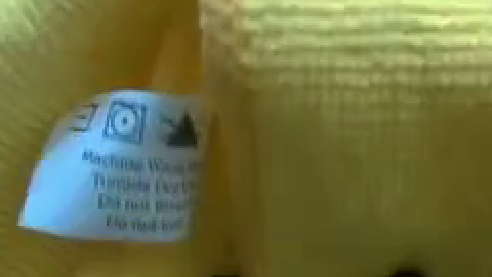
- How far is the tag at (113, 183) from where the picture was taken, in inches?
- 3.5 in or so.
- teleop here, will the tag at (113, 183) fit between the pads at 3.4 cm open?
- Yes
